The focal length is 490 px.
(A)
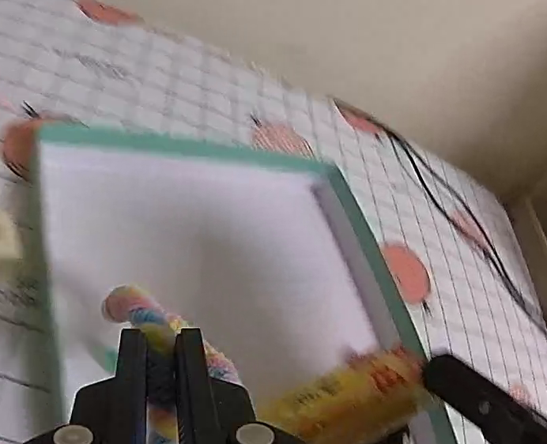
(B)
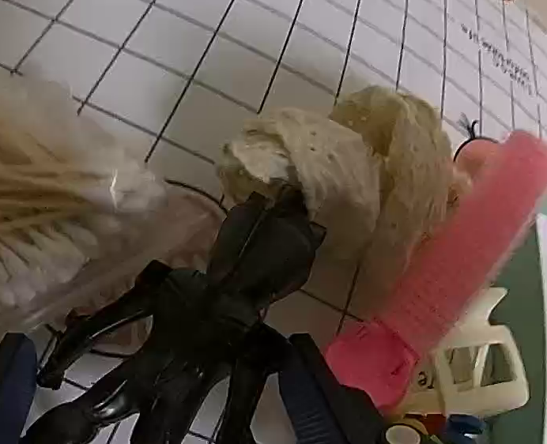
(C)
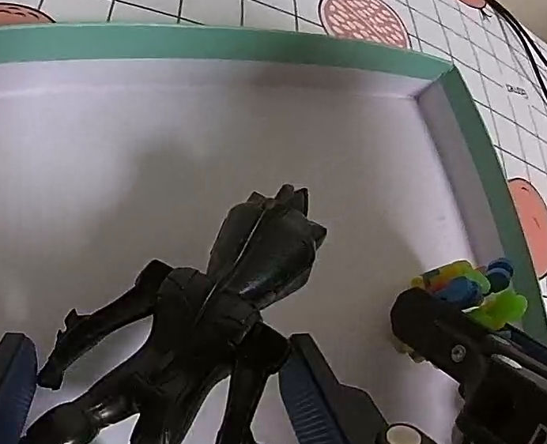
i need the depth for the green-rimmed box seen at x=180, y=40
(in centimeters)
Approximately 15.7 cm.
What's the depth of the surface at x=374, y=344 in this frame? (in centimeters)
Depth: 17.9 cm.
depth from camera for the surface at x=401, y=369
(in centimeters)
About 18.1 cm.
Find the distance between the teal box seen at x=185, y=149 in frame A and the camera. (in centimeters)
Close to 31.1 cm.
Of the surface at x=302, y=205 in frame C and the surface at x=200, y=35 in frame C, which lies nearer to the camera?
The surface at x=302, y=205 in frame C, it seems.
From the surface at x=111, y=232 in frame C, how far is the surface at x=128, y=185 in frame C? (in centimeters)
Approximately 1.7 cm.
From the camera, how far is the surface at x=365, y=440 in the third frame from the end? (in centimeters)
Roughly 18.8 cm from the viewpoint.
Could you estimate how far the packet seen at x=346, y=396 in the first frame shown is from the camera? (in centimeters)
Looks like 19.1 cm.
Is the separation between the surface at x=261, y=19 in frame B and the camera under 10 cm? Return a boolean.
False
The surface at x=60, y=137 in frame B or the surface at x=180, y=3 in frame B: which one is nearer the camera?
Closer: the surface at x=60, y=137 in frame B
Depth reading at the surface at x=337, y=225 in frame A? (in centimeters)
I'd estimate 37.5 cm.
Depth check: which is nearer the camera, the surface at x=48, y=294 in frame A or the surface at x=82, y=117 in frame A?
The surface at x=48, y=294 in frame A, I think.
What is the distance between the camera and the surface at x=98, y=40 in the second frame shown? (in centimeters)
16.7 cm, roughly.
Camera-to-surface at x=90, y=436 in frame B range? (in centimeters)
9.9 cm or so.
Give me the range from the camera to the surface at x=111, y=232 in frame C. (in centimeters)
Estimated at 14.5 cm.
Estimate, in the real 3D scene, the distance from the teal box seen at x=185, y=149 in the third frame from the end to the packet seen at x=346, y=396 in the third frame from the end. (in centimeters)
I'd say 19.1 cm.
